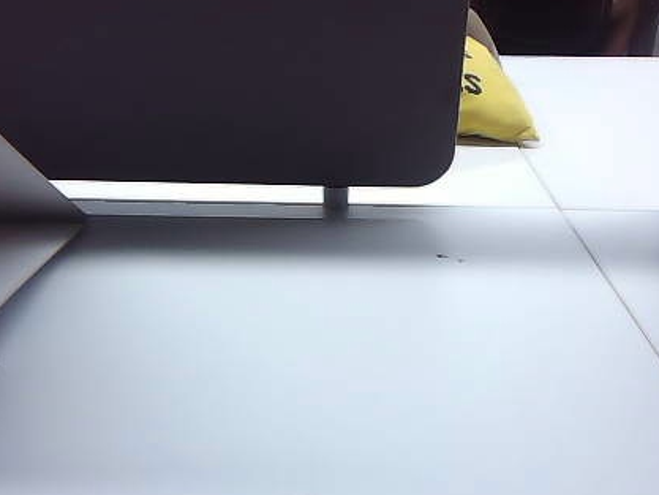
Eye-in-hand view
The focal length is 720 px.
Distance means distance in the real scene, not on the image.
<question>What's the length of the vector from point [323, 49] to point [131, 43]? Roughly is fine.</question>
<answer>About 16 centimetres.</answer>
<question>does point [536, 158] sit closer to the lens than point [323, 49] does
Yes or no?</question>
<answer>No.</answer>
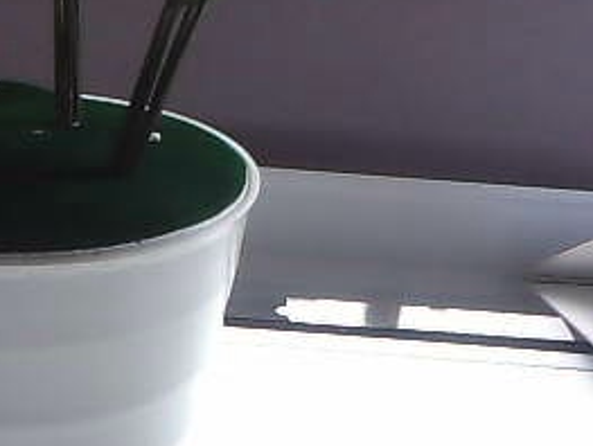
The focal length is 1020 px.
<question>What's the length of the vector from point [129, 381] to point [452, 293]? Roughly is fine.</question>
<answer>About 32 centimetres.</answer>
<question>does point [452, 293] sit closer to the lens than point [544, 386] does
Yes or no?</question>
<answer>No.</answer>
